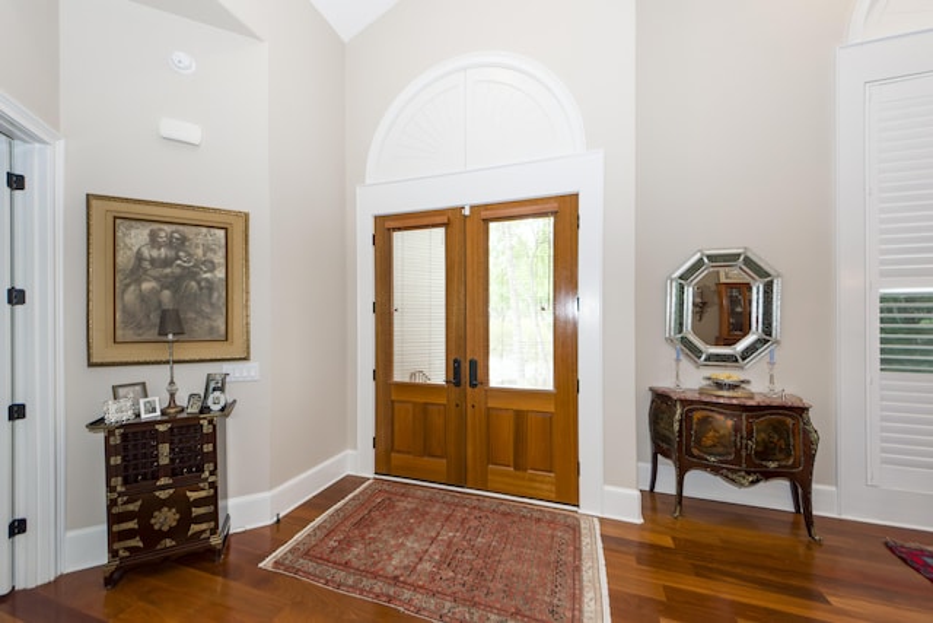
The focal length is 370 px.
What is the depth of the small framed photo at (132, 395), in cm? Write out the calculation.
Endpoints: (112, 395), (148, 395)
Physical size ≈ 23.5 cm
Size in the image = 148 - 112 = 36 px
Distance = focal length · physical size / size in the image = 370 · 23.5 / 36 = 241.5 cm
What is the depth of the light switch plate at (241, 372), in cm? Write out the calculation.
Endpoints: (222, 371), (259, 370)
Physical size ≈ 28.6 cm
Size in the image = √((259 - 222)² + (371 - 370)²) = 37 px
Distance = focal length · physical size / size in the image = 370 · 28.6 / 37 = 286.0 cm
